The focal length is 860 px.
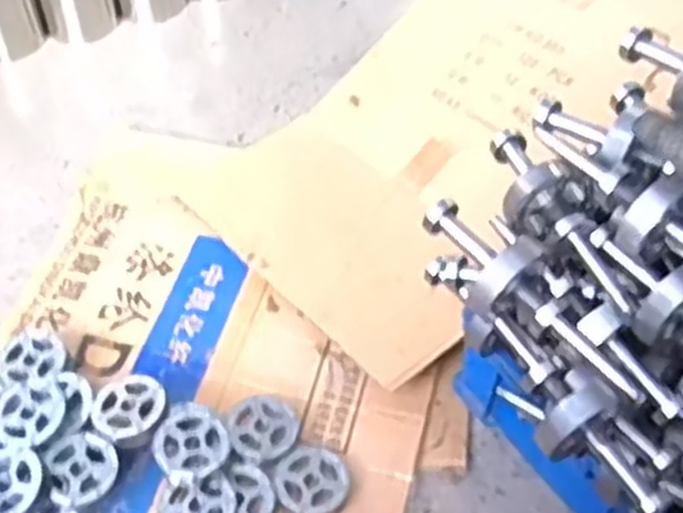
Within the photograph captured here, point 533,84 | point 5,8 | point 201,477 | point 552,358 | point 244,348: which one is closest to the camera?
point 552,358

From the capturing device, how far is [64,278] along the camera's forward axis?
3.607ft

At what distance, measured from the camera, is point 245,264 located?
1103 millimetres

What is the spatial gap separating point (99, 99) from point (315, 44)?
15.50 inches

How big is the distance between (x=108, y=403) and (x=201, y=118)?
564 mm

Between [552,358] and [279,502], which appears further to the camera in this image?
[279,502]

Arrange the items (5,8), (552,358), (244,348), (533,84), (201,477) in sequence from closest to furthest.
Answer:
(552,358) < (201,477) < (244,348) < (533,84) < (5,8)

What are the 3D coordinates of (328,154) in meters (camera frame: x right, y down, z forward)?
(-0.018, -0.143, 1.209)

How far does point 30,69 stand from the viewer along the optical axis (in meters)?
1.45

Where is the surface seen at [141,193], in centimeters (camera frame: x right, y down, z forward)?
(-27.7, -8.8, 119.0)

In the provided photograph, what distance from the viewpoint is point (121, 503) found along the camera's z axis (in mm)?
919

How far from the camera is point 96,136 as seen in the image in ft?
4.12

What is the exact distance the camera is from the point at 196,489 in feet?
2.89

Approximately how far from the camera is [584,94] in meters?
1.09

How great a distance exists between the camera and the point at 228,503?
0.88 metres

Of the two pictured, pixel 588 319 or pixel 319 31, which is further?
pixel 319 31

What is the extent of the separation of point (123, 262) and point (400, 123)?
42.1 centimetres

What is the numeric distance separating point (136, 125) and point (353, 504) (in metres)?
0.65

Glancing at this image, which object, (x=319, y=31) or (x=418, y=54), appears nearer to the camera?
(x=418, y=54)

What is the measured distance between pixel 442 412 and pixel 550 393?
11.64 inches

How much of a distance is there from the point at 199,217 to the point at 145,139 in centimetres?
17.4

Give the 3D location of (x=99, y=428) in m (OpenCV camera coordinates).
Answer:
(-0.253, 0.180, 0.899)

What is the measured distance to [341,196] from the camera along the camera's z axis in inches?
45.57
